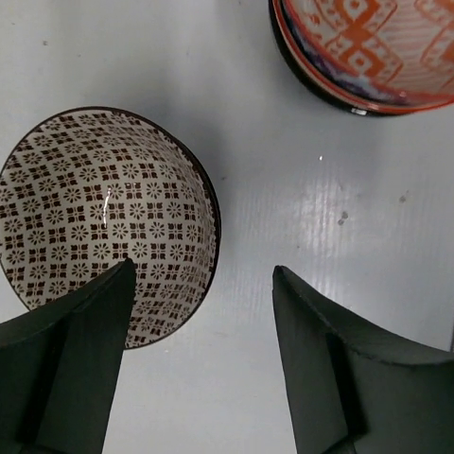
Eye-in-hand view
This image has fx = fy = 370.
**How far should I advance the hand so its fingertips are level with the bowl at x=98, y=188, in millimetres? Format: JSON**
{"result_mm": 74}

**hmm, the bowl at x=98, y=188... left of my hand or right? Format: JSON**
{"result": "left"}

